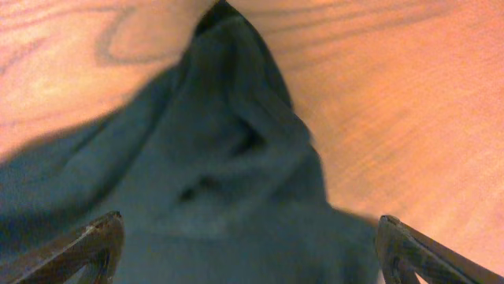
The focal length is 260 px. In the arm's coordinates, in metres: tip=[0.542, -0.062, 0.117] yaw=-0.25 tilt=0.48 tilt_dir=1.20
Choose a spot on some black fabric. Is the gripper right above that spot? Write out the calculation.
Black fabric: at (198, 161)
Spot straight below the gripper: (241, 192)
Offset right in the image ≈ -0.032 m
Offset up in the image ≈ 0.024 m
Image right, in the arm's axes = (cos(yaw), sin(yaw)) = (cos(-0.25), sin(-0.25)) = (0.969, -0.247)
Image up, in the arm's axes = (-sin(yaw), cos(yaw)) = (0.247, 0.969)
Move = offset right × image right + offset up × image up = -0.032 × (0.969, -0.247) + 0.024 × (0.247, 0.969) = (-0.025, 0.031) m
Goal = tip + move = (0.542, -0.062) + (-0.025, 0.031) = (0.517, -0.031) m
Distance to move = √((-0.025)² + 0.031²) = 0.040 m
Lined up (within 0.02 m)? 0.040 ≥ 0.02, so no
